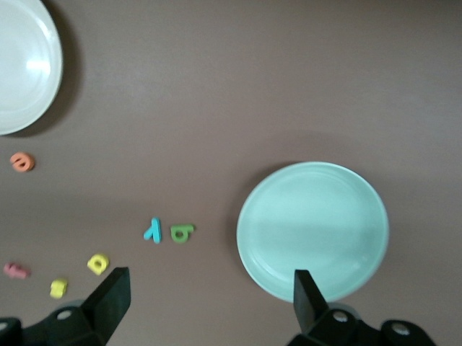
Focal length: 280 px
[request] Pretend the robot grabs the green plate at [312, 227] and brings it to the cream-white plate at [22, 65]. Does the gripper carry it left or right in the frame?
[reply] Left.
[request] Image question: is the cream-white plate at [22, 65] up or down from the green plate at [312, 227]?
[reply] Up.
